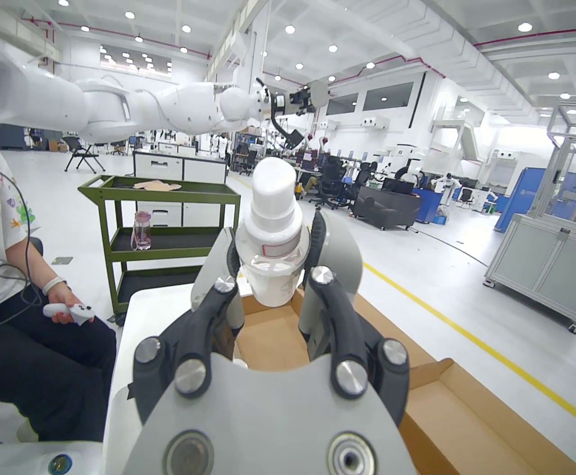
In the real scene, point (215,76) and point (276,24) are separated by 7 ft, point to point.
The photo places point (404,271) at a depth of 7 ft.
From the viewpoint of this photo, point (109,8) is 13 ft away.
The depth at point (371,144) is 18 ft.
